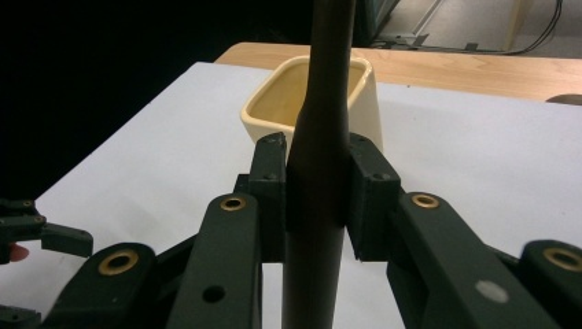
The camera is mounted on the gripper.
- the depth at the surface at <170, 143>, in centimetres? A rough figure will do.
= 42
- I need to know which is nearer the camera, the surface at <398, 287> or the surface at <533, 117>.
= surface at <398, 287>
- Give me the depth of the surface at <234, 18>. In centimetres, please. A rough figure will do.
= 133
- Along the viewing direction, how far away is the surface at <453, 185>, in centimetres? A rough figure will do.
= 25
